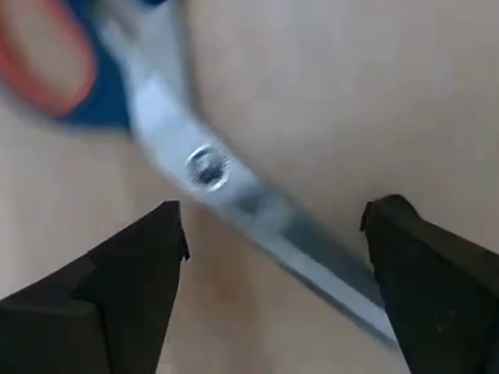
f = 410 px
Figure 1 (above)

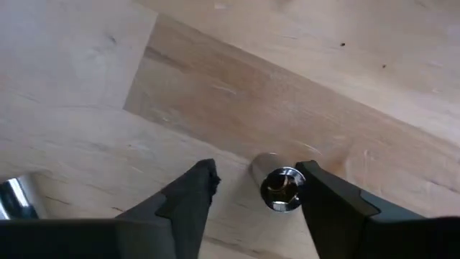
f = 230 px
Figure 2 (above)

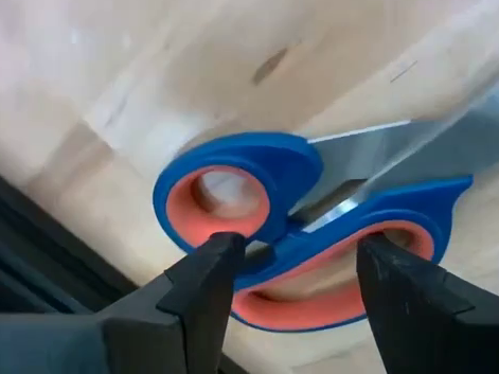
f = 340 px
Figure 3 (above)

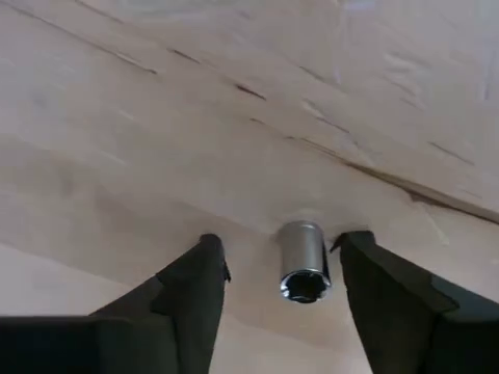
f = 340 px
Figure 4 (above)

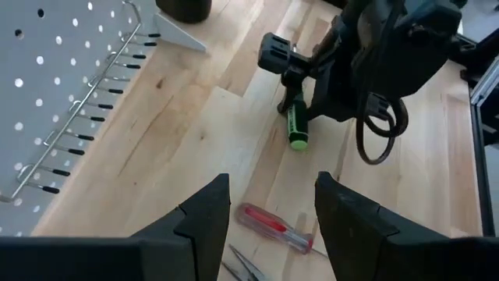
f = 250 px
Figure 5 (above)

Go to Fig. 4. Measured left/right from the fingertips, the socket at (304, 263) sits 2 mm right.
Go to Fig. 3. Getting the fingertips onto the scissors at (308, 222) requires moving 2 mm right, 11 mm up and 4 mm back.
